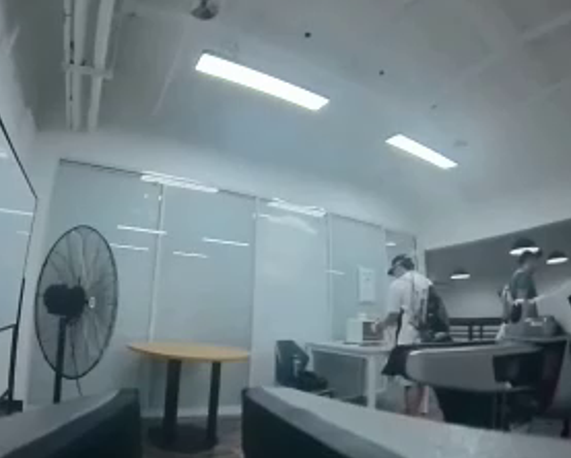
Please tell me the depth of the surface at (264, 215) as seen from the camera. Answer in m. Roughly is fine.
3.7 m
Please tell me the depth of the surface at (170, 184) as seen from the camera. Answer in m. Roughly is fine.
3.1 m
Please tell me the depth of the surface at (295, 318) as seen from the camera. Answer in m. Roughly is fine.
3.6 m
Please tell me the depth of the surface at (339, 77) as seen from the camera. Answer in m. Roughly is fine.
3.7 m
Please tell me the depth of the surface at (75, 166) as seen from the camera. Answer in m. Roughly is fine.
2.5 m
